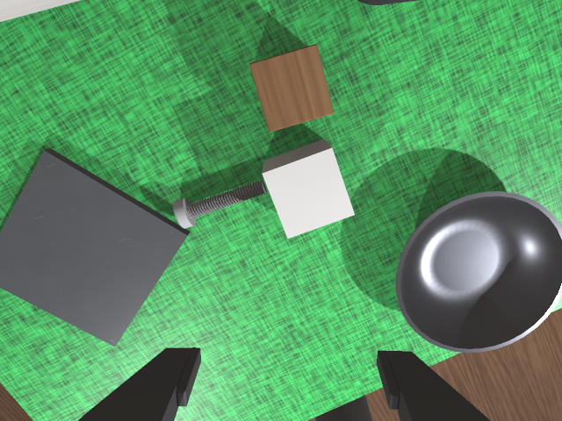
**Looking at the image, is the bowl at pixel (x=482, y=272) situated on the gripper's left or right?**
right

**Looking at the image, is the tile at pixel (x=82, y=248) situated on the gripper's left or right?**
left

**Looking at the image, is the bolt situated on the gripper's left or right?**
left

